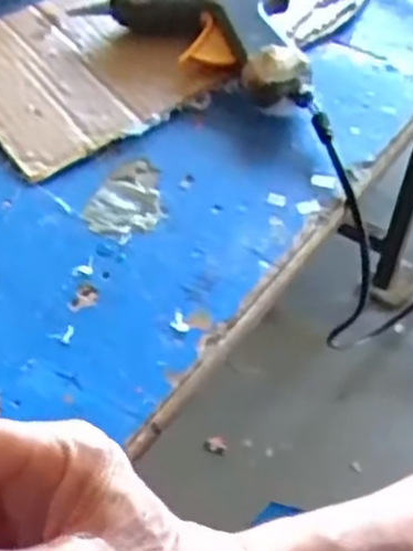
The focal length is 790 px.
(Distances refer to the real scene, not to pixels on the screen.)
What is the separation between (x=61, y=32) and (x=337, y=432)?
781 millimetres

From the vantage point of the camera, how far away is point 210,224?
42.7cm

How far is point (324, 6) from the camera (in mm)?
549

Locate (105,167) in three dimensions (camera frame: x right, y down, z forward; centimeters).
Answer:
(-5.8, -6.1, 45.0)

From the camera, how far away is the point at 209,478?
112.8cm

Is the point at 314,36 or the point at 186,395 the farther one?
the point at 314,36

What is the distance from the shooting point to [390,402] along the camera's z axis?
46.06 inches

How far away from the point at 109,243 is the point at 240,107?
0.430 ft

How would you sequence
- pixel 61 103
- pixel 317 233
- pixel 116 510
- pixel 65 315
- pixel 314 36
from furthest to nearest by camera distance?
pixel 314 36 → pixel 61 103 → pixel 317 233 → pixel 65 315 → pixel 116 510

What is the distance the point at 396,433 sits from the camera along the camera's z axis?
3.780 ft

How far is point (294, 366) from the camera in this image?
3.932 feet

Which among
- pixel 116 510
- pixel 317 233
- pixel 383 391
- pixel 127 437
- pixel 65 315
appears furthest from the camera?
pixel 383 391

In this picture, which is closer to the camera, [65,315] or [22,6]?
[65,315]

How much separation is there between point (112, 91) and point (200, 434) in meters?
0.701

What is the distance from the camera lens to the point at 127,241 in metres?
0.413

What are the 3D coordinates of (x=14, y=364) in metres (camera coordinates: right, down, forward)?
(-0.091, 0.042, 0.362)

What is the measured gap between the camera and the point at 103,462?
0.809ft

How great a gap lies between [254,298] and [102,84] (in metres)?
0.183

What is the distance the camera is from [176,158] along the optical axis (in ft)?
1.494

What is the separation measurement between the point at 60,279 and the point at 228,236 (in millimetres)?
91

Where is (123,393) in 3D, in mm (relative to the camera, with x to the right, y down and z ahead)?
(-38, 54, 354)

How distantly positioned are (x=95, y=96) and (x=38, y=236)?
11.3cm
